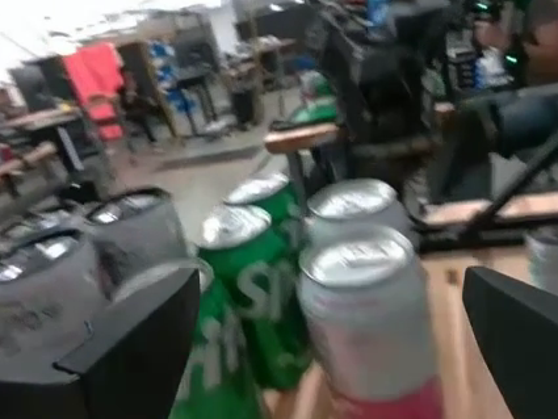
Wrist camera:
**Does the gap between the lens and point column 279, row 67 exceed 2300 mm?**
yes

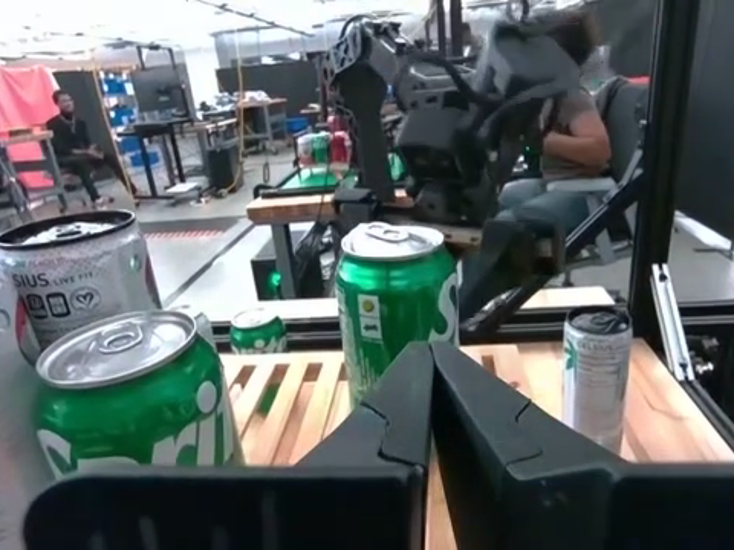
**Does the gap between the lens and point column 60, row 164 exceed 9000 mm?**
no

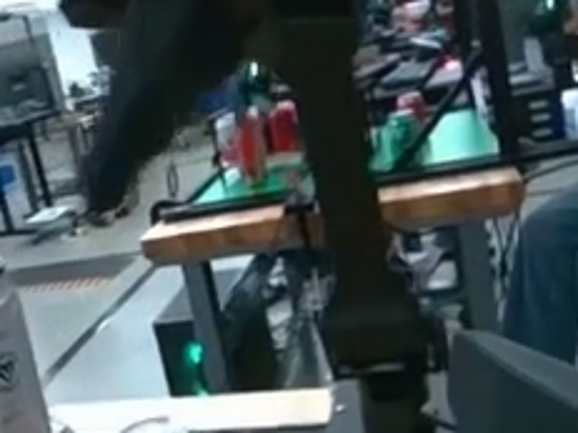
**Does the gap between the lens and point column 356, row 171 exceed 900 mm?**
no

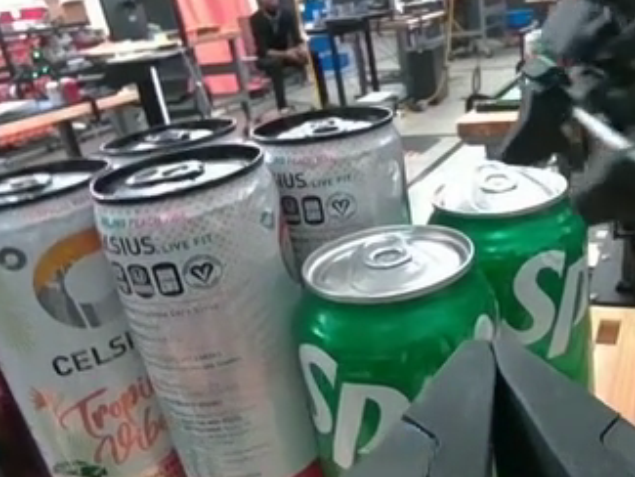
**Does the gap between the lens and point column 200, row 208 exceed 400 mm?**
no

